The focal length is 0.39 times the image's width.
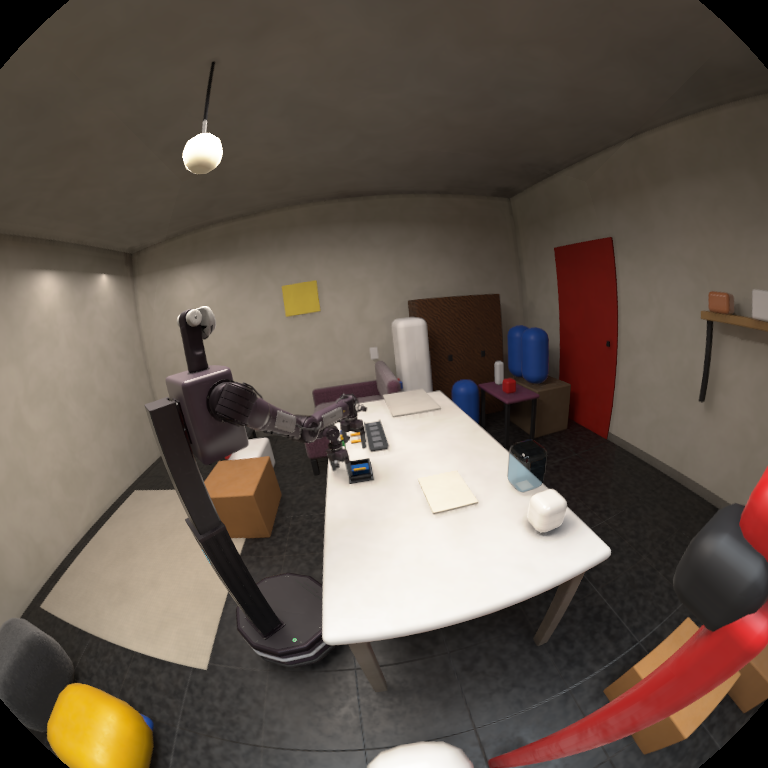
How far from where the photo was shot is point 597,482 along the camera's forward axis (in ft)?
6.553

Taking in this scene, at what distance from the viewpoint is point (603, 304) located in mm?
2385

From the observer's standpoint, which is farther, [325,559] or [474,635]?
[474,635]

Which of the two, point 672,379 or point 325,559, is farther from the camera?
point 672,379

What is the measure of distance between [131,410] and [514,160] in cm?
543.3

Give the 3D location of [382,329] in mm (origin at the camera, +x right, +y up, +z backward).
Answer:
(-19, 697, -3784)

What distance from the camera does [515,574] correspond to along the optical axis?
2.355 ft

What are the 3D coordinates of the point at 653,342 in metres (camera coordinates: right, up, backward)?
(2.364, 0.364, -1.855)

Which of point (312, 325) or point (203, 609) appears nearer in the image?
point (203, 609)

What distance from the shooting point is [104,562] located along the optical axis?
1.386 metres

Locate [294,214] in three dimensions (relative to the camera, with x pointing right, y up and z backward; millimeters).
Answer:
(-1133, 2146, -3255)

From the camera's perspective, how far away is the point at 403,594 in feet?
2.379

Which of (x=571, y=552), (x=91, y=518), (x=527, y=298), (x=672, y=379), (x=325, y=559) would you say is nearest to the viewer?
(x=571, y=552)

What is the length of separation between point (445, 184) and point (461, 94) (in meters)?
1.875

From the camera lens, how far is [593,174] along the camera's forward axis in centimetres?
194.6

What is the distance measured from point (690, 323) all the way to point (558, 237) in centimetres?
191.6

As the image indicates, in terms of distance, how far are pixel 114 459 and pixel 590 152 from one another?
6.136 meters

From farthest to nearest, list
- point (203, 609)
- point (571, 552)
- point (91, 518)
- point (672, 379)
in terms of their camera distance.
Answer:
point (91, 518), point (672, 379), point (203, 609), point (571, 552)

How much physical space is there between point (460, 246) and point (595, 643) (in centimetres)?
421.1

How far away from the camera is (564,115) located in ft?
4.334

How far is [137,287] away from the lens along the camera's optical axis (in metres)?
3.114

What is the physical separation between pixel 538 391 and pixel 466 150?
251.5cm

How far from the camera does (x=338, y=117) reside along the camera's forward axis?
1523 mm
